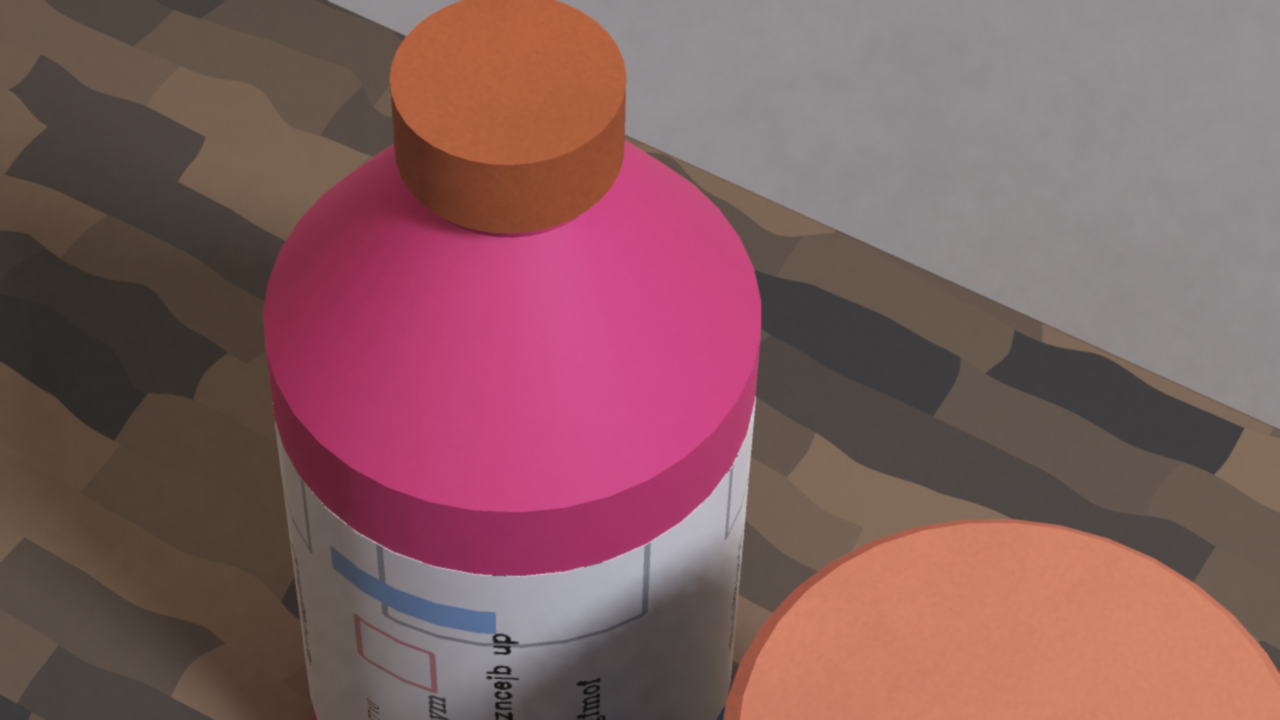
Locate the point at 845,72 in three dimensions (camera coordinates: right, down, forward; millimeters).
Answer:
(131, -183, 1820)

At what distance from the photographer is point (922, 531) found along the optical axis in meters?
0.360

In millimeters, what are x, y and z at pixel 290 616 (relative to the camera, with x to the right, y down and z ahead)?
(-60, 44, 493)

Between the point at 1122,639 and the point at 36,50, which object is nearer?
the point at 1122,639

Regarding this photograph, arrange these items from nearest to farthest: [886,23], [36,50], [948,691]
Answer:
[948,691], [36,50], [886,23]

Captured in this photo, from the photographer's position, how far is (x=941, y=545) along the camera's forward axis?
0.359 metres

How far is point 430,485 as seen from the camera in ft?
1.242

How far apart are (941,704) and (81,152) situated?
271 mm

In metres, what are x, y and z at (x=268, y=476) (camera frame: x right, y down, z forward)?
(-0.066, 0.021, 0.511)

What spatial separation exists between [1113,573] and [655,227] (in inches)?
3.00

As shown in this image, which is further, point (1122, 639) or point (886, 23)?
point (886, 23)

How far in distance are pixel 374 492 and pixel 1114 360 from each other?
19.4cm

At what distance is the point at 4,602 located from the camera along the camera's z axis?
0.494 meters

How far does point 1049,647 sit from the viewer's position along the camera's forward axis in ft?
1.149

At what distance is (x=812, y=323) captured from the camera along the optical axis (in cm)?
53.6

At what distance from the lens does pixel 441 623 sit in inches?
15.82

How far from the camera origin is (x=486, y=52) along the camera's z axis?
36.6 cm

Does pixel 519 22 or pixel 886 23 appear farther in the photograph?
pixel 886 23

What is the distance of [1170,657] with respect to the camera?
35.0 centimetres

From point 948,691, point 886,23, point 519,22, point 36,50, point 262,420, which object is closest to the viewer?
point 948,691

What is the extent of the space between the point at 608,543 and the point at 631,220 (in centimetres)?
4.5

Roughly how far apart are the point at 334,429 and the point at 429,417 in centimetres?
1.5

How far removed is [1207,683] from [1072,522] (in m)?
0.162
